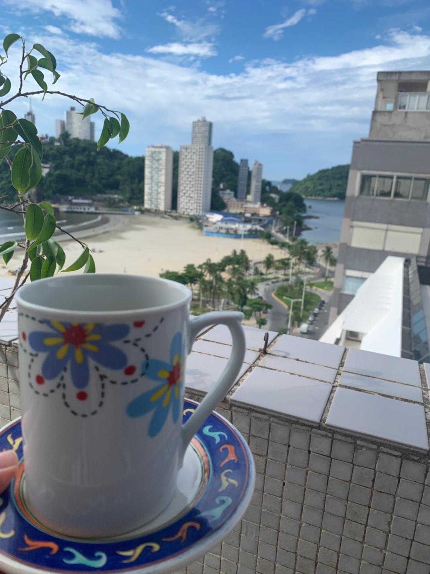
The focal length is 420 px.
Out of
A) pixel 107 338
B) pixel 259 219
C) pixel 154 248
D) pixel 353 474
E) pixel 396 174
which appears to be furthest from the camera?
pixel 259 219

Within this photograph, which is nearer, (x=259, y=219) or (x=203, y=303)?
(x=203, y=303)

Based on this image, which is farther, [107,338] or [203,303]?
[203,303]

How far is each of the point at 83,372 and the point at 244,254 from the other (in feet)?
79.9

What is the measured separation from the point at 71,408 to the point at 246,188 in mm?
46862

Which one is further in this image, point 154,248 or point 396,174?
point 154,248

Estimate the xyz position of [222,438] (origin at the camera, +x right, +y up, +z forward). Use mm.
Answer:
(8, -165, 453)

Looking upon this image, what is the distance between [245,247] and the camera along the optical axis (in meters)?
30.0

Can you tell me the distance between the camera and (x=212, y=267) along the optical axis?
70.3 feet

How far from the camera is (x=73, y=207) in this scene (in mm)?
4559

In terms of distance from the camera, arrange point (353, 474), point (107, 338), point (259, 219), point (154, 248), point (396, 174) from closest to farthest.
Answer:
point (107, 338) → point (353, 474) → point (396, 174) → point (154, 248) → point (259, 219)

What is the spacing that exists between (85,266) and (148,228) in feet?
91.4

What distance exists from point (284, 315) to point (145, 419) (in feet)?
63.1

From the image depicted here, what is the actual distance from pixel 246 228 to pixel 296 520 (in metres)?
33.3

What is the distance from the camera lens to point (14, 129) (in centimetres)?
50

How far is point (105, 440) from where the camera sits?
30 cm

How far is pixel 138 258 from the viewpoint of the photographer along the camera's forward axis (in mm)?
21188

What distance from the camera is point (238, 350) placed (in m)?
0.39

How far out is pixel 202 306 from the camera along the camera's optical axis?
792 inches

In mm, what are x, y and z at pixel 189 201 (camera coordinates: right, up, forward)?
(-2185, 7371, 35781)

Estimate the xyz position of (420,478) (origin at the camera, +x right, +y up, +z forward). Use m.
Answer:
(0.28, -0.26, 0.57)

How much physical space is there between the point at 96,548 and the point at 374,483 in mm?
437

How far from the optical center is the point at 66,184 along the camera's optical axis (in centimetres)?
220
